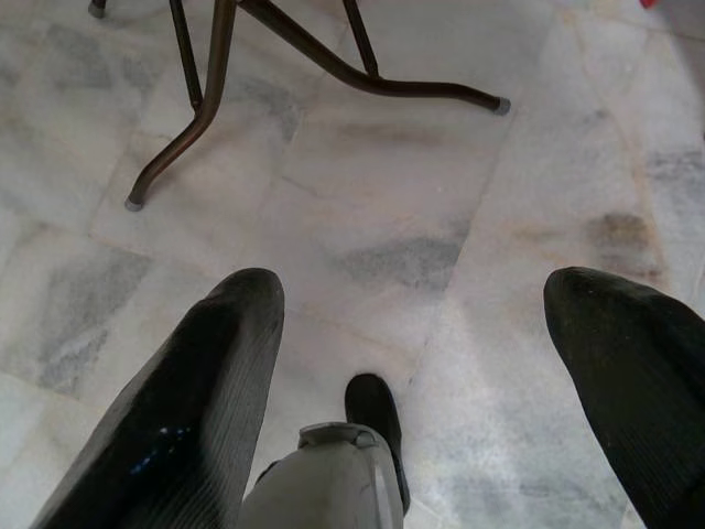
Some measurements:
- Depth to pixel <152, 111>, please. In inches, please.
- Approx. 31.9 in.
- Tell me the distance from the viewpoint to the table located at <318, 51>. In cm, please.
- Approx. 51.1 cm.
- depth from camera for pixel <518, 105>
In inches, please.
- Approx. 28.4 in.
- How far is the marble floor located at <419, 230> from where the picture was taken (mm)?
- Approx. 692 mm.
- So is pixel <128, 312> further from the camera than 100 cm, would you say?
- No.
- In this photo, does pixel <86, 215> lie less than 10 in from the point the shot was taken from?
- No.
